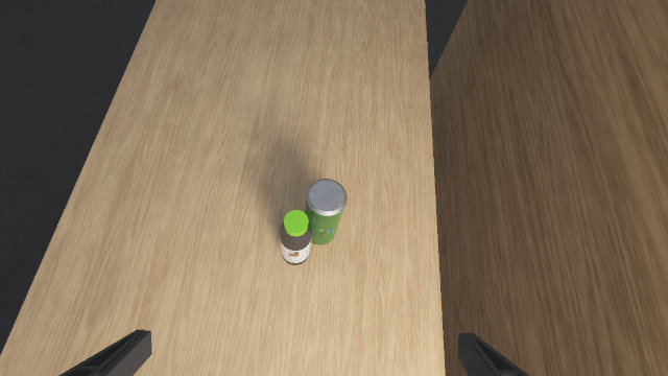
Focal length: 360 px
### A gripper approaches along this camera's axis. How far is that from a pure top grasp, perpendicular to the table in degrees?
Approximately 27°.

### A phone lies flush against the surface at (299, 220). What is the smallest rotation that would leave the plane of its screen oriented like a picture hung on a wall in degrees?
Approximately 90°.

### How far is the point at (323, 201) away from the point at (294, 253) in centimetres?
Approximately 8.9 cm.

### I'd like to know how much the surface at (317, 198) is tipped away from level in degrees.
Approximately 0°.

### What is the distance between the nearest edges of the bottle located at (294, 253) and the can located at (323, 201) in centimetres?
Approximately 0.5 cm.

